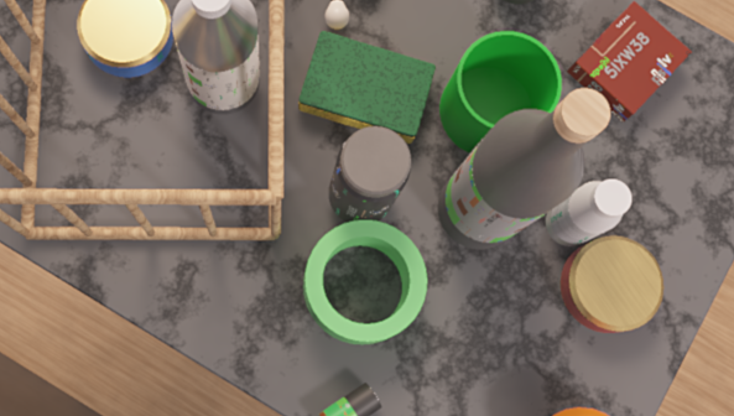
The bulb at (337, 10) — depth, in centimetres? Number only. 87.3
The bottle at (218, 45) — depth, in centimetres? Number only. 72.0
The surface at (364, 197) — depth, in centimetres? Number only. 74.7
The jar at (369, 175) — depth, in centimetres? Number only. 73.2
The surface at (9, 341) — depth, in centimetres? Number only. 153.4
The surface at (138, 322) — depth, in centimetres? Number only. 81.9
